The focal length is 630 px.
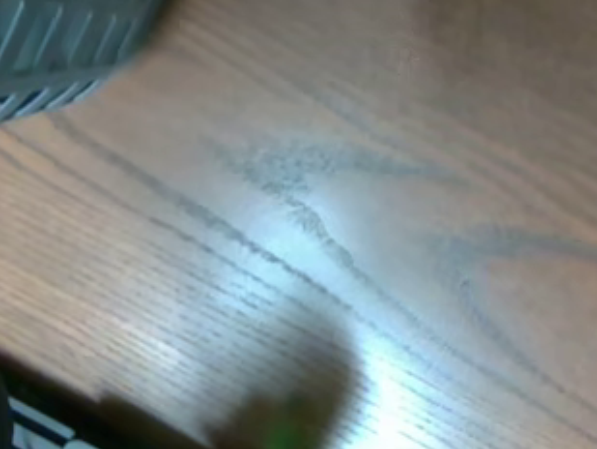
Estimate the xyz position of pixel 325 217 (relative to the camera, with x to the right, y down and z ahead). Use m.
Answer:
(0.014, -0.004, 0.317)

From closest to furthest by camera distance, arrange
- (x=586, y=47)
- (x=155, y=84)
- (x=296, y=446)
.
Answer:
1. (x=586, y=47)
2. (x=155, y=84)
3. (x=296, y=446)

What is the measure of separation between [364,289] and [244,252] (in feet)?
0.212

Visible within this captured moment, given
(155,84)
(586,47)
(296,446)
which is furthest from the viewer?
(296,446)

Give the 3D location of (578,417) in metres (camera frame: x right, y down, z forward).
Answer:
(0.139, 0.095, 0.315)

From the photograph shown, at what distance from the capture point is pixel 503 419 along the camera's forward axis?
322 mm

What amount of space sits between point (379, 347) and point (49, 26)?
21.6cm

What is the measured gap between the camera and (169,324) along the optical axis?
0.346m

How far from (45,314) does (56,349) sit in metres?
0.021

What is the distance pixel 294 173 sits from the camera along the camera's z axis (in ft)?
1.035

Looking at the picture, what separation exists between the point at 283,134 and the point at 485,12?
112 millimetres

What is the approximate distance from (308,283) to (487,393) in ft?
0.349

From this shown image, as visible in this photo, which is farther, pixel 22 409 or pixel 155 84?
pixel 22 409

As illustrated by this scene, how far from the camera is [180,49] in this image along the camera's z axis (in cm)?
31.3

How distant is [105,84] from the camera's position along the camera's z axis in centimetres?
32.3

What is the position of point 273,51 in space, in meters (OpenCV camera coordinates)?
(-0.012, -0.085, 0.304)

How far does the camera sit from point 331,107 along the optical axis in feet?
1.000

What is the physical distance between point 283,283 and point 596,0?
200 millimetres

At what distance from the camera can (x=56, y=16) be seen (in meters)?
0.211

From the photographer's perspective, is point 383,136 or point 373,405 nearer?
point 383,136

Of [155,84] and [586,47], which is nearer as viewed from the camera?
[586,47]

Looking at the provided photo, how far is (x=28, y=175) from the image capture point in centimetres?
34.3

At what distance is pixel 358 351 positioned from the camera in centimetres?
32.9
